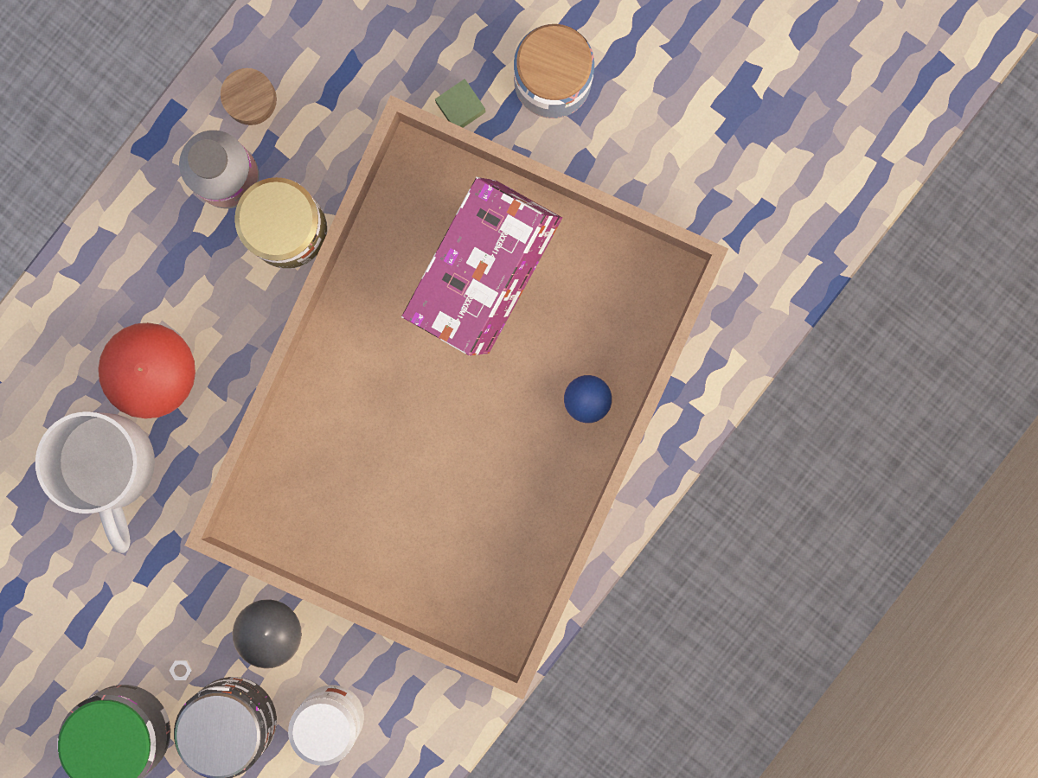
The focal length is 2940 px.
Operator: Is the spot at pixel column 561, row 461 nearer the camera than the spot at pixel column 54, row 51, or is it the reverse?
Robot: The spot at pixel column 561, row 461.
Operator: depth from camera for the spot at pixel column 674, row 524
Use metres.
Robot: Approx. 3.36 m.
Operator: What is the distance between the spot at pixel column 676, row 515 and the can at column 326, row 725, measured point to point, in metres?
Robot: Approx. 1.12 m.
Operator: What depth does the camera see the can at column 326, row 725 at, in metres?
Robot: Approx. 2.30 m.
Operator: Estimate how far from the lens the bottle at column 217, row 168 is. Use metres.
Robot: Approx. 2.29 m.
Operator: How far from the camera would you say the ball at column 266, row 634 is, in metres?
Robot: Approx. 2.38 m.
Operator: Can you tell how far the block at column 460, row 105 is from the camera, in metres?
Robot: Approx. 2.42 m.
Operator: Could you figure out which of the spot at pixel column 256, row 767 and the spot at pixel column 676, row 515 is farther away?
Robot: The spot at pixel column 676, row 515.
